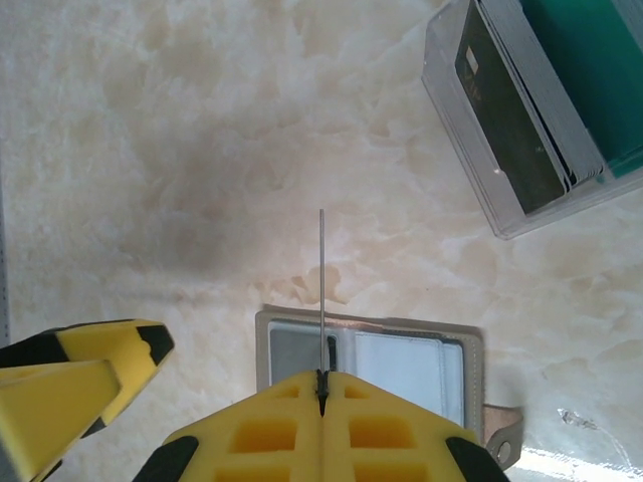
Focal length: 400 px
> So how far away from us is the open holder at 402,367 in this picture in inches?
9.2
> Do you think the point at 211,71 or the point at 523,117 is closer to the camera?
point at 523,117
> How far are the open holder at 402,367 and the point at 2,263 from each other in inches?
23.4
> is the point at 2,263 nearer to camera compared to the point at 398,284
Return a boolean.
False
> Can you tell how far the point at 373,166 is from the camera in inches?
9.8
